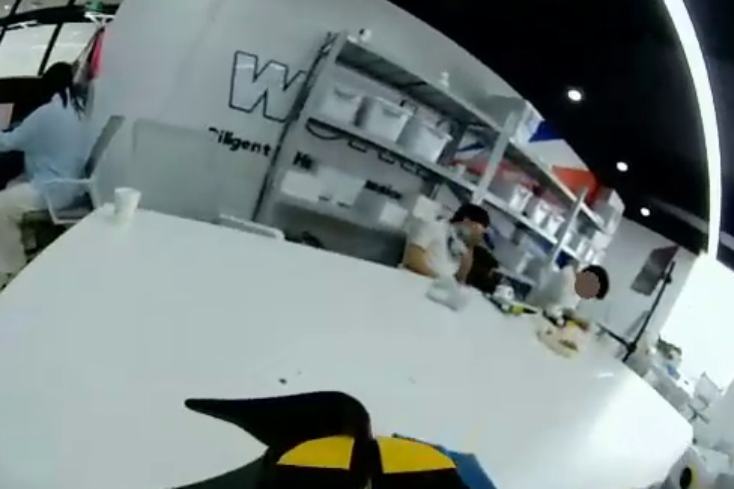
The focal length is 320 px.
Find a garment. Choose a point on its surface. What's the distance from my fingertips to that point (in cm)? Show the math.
Where the fingertips would meet: pixel (366, 416), depth ≈ 12.4 cm
Garment: pixel (435, 236), depth ≈ 198.4 cm
Forward = object depth - fingertip depth = 198.4 - 12.4 = 186.0 cm
Right of the fingertips ≈ 39.8 cm
Down from the fingertips ≈ -40.7 cm
Distance = sqrt(forward^2 + right^2 + down^2) = sqrt(186.0^2 + 39.8^2 + (-40.7)^2) = 194.5 cm
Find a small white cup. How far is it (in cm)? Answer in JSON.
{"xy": [124, 196], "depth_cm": 53.3}
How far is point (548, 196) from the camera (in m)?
3.445
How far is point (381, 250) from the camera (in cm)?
291.6
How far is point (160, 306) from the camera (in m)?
0.413
